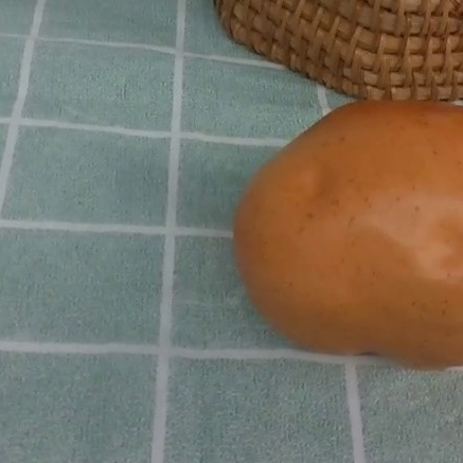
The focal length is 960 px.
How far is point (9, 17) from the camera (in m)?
0.327
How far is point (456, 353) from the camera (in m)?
0.222
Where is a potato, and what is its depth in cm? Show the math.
Location: (429, 231)
Edge pixels: (413, 366), (454, 106)
Size in pixels = √((454 - 413)² + (366 - 106)²) = 263 px
True size ≈ 6.2 cm
Distance = focal length · true size / size in pixels = 960 · 6.2 / 263 = 22.6 cm
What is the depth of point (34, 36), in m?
0.322
